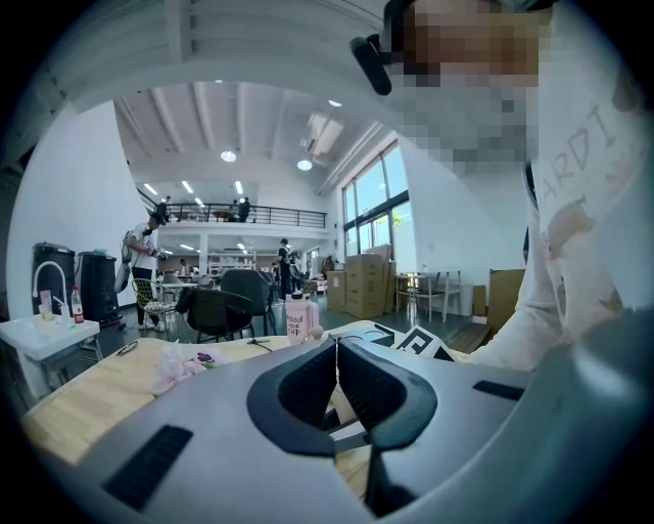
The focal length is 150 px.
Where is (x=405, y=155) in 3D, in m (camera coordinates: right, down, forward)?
(1.811, -2.604, 3.062)

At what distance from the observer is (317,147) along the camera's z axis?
182.60 inches

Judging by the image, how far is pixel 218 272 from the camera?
15.321 ft

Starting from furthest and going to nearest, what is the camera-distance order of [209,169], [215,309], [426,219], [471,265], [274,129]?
[209,169] → [274,129] → [426,219] → [471,265] → [215,309]

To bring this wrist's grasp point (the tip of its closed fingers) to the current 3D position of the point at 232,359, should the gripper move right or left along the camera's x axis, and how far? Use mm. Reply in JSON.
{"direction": "left", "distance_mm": 380}

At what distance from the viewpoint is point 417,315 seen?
235.7 centimetres

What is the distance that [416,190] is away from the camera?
2.93 m

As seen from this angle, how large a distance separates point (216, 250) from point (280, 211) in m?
2.81

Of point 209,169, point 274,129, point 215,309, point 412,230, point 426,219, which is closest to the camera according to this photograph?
point 215,309

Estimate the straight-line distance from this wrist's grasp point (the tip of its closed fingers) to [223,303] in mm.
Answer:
1013

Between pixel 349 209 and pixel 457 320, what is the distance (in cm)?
498.7

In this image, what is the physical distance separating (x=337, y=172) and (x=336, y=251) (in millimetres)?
2952

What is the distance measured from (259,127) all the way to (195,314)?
5.56 meters

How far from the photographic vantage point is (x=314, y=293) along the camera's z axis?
5.32m

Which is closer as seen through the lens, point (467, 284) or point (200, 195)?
point (467, 284)

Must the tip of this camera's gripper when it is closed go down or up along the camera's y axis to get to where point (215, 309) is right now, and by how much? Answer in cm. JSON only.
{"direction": "down", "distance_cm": 24.3}

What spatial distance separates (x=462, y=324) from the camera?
1.69m

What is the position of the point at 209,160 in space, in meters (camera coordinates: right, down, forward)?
(-4.500, -3.856, 4.276)

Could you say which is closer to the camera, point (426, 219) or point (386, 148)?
point (426, 219)

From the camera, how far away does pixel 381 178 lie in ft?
13.90

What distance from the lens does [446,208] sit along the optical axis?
2362mm

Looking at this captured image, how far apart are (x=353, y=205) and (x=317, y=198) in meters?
1.54

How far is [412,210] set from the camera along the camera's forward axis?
3.08 metres

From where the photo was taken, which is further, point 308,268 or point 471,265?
point 308,268

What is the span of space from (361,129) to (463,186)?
11.281ft

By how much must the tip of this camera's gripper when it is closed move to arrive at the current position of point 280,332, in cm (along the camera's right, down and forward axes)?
(-69.4, 90.8, 187.0)

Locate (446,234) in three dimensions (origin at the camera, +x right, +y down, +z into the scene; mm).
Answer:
(2115, -511, 2406)
